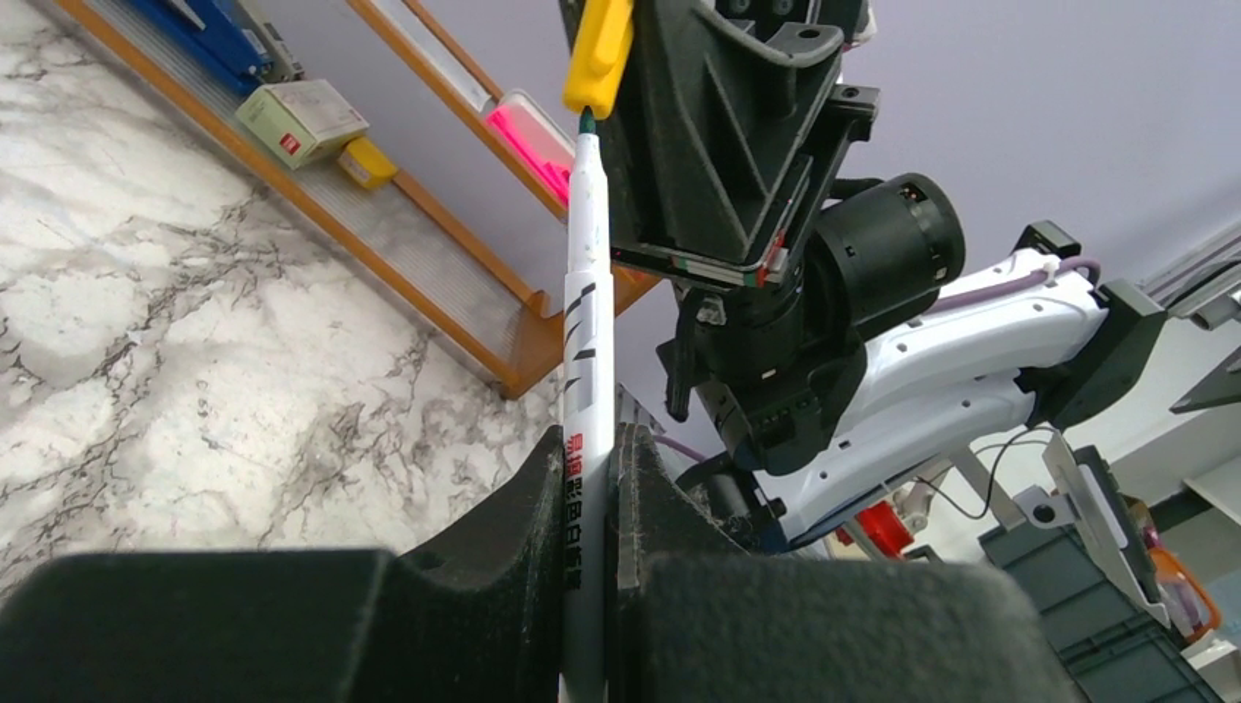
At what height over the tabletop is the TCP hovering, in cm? The tips are 20.9 cm up.
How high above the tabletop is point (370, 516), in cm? Its height is 0.0 cm.
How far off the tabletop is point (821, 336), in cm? It's 25.5 cm up.
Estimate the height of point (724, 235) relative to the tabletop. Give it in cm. It's 25.8 cm up.
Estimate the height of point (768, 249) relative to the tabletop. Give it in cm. Its height is 26.4 cm.
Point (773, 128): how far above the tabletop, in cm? It's 28.8 cm up.
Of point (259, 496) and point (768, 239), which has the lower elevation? Point (259, 496) is lower.
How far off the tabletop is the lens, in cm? It's 27.0 cm up.
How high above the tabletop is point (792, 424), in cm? Its height is 21.9 cm.
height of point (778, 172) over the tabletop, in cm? Its height is 28.1 cm.
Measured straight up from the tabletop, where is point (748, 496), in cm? It's 14.3 cm up.
